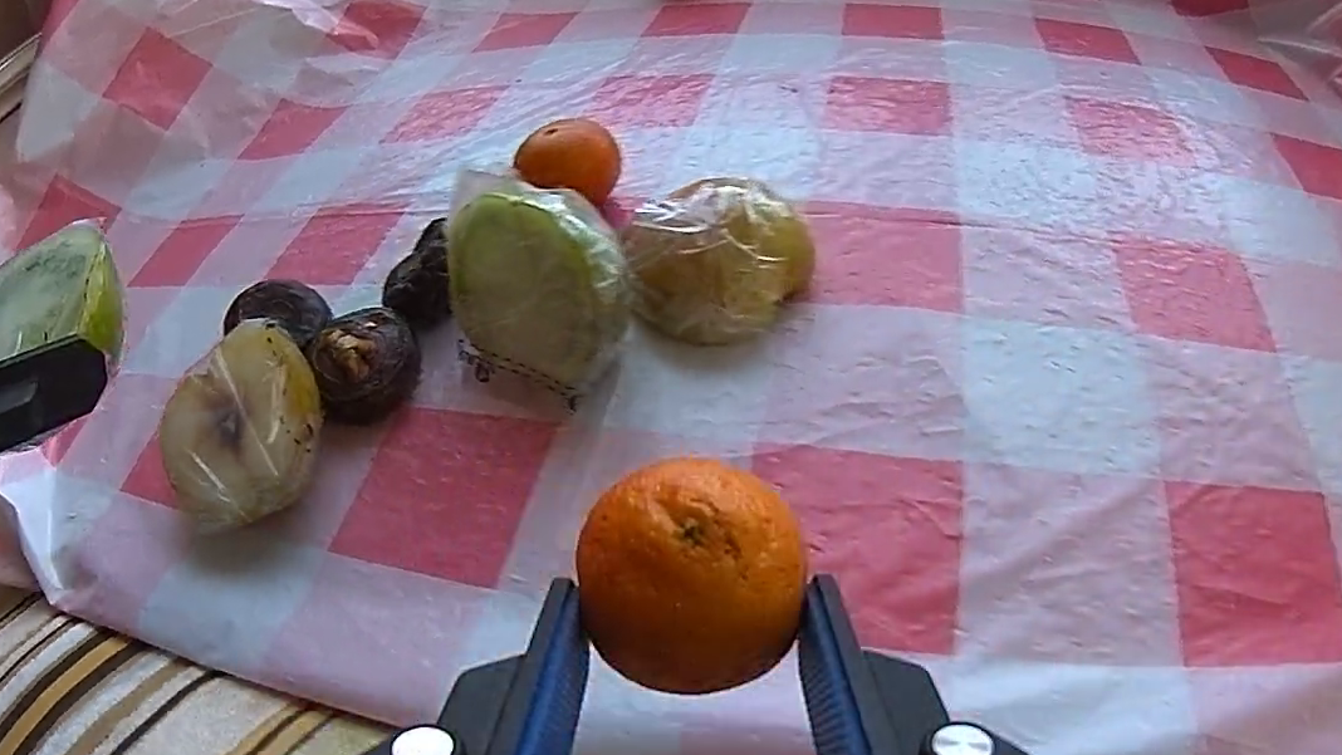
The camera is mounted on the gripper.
Can you estimate how wide the orange at (689, 558) actually is? Report lengths in inches.
Answer: Maybe 1.3 inches.
Tell which is farther away: the orange at (689, 558) or the checked plastic cloth.
Answer: The checked plastic cloth is further.
